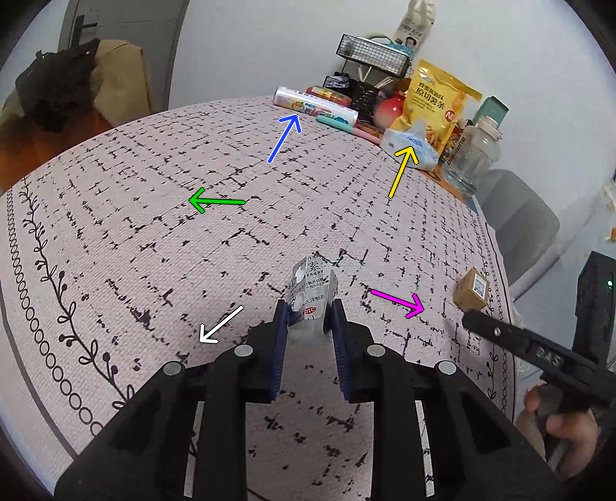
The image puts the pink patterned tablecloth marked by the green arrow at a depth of 20 cm.
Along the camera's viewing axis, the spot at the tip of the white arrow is 12 cm out.
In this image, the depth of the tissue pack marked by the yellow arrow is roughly 43 cm.
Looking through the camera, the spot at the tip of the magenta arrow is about 20 cm away.
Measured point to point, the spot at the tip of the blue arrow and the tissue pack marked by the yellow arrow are 26 cm apart.
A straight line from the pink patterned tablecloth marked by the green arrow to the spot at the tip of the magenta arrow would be 23 cm long.
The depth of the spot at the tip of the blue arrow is 46 cm.
